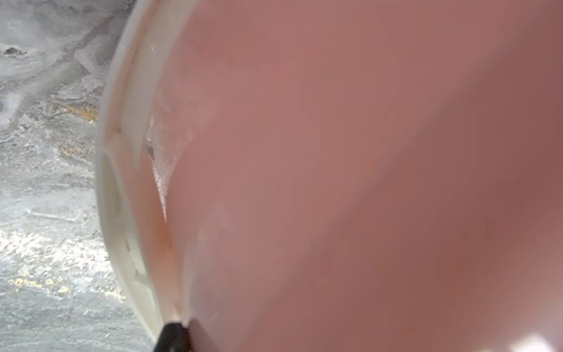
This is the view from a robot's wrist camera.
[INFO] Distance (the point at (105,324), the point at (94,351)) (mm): 16
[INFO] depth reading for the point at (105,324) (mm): 227
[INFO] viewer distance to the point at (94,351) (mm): 229
